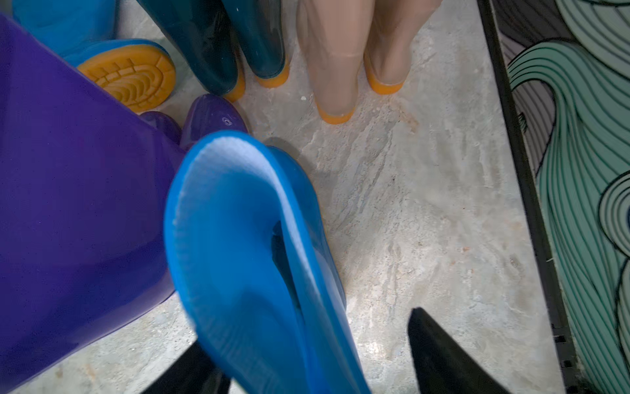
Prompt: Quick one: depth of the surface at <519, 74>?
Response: Roughly 391 mm from the viewpoint.

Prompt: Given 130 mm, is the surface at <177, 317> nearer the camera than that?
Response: no

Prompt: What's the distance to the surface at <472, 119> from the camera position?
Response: About 358 mm.

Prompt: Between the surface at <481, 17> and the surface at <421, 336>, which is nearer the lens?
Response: The surface at <421, 336> is nearer.

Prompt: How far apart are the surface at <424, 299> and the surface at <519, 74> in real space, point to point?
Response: Best guess: 403 mm.

